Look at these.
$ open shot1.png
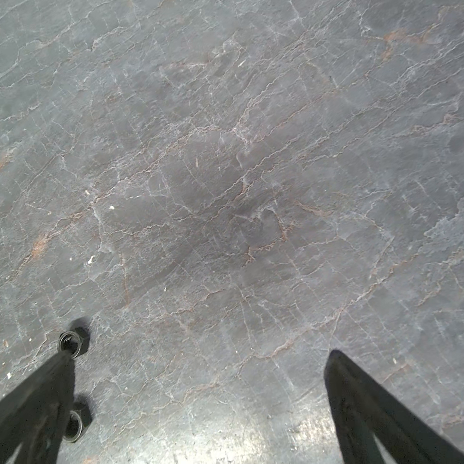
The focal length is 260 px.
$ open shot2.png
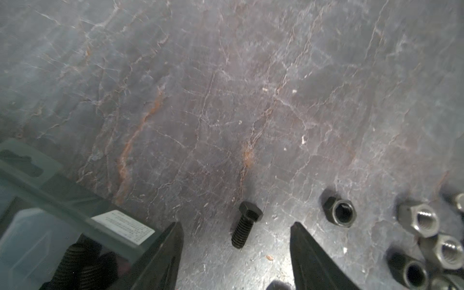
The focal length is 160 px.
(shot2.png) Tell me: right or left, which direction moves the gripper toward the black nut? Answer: right
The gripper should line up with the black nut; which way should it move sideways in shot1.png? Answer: left
